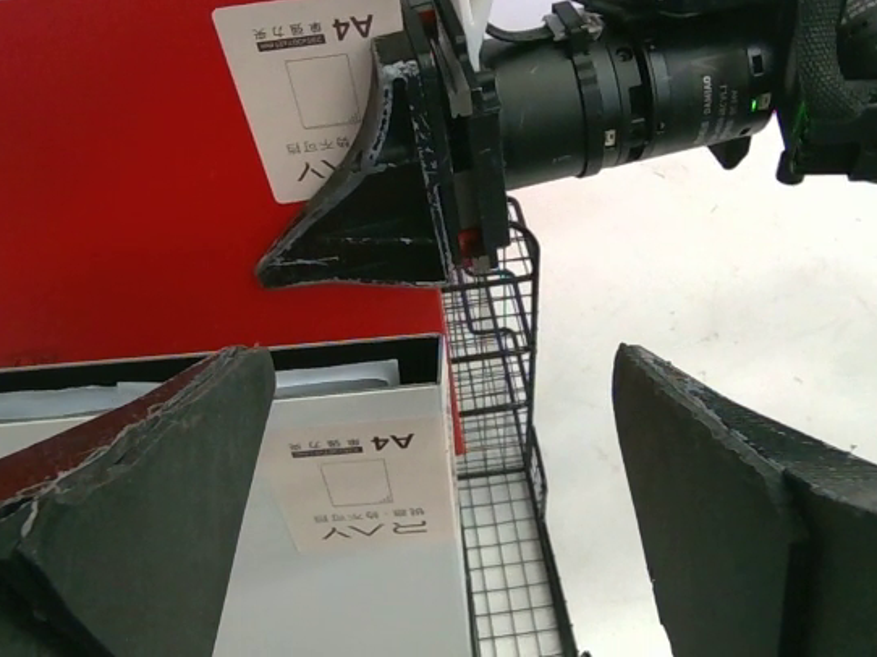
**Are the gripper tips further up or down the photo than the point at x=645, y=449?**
In the photo, the gripper tips appear further up.

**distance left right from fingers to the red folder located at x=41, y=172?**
0.15 m left to line up with the red folder located at x=41, y=172.

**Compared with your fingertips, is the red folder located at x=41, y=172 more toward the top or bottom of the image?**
The red folder located at x=41, y=172 is nearer the top of the image than the fingertips.

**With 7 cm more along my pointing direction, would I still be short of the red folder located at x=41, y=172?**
yes

